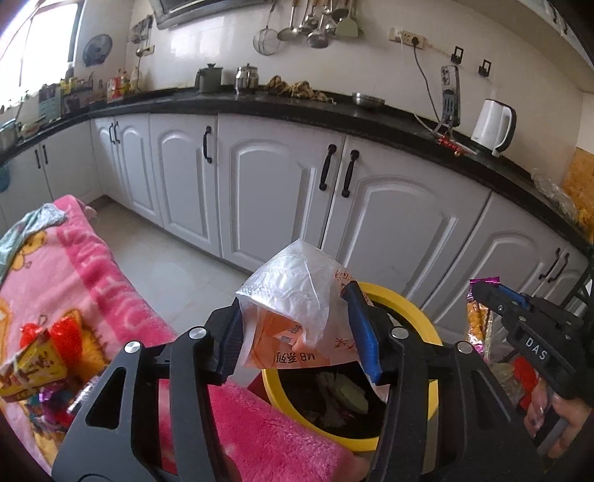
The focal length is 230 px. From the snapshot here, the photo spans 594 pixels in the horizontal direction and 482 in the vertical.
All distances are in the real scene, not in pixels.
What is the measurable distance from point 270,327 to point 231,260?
34.06 inches

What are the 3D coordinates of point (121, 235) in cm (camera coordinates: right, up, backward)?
(-105.3, 0.0, -108.1)

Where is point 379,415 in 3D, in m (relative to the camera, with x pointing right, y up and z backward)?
(0.153, -0.335, -0.306)

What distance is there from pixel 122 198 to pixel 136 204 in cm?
18.6

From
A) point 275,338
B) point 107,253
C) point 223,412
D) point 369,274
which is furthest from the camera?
point 369,274

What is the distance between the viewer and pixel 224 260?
1004mm

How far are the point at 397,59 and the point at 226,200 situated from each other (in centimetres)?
94.3

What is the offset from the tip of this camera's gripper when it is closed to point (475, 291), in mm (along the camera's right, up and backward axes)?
(163, -16, -27)

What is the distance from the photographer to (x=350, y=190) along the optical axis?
1.856 ft

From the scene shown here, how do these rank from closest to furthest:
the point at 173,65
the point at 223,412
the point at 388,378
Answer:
1. the point at 388,378
2. the point at 223,412
3. the point at 173,65

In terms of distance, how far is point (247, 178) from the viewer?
67.4 centimetres

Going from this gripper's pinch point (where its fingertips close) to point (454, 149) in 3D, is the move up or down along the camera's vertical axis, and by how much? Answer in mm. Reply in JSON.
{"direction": "up", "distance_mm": 222}

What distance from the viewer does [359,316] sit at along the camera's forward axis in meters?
0.091

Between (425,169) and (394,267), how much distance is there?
0.302 metres

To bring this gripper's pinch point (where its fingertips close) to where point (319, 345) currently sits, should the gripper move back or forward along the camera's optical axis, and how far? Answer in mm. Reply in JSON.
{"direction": "back", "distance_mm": 19}

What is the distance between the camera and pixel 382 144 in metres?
0.470

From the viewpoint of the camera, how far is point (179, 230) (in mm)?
994

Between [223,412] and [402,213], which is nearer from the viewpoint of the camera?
[223,412]

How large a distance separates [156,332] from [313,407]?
33.4 cm

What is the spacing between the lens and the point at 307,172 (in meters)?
0.588

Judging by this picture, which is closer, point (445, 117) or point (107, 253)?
point (107, 253)

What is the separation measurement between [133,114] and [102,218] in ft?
2.829

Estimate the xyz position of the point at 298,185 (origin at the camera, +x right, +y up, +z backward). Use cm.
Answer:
(0.4, 13.7, -62.2)

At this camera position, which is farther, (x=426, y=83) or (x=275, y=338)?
(x=426, y=83)

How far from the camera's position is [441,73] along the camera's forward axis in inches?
15.25

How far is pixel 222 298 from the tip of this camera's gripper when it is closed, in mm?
867

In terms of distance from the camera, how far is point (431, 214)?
503 mm
